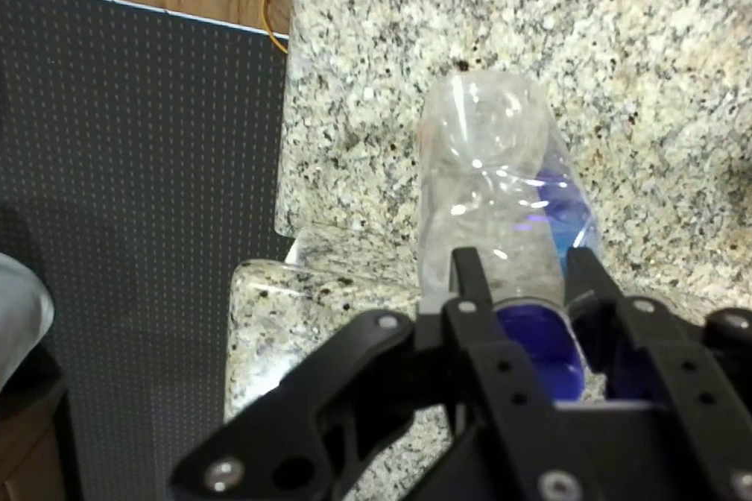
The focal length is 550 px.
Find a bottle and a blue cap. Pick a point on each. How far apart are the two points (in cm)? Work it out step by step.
Bottle: pixel (505, 207), depth ≈ 17.6 cm
Blue cap: pixel (532, 323), depth ≈ 14.5 cm
Difference across the image ≈ 3.2 cm
Depth difference = 17.6 − 14.5 = 3.1 cm
Distance = √(difference across the image² + depth difference²) = √(3.2² + 3.1²) = 4.5 cm
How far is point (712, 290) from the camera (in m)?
0.50
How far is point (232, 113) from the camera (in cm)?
131.3
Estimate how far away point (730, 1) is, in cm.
39.3
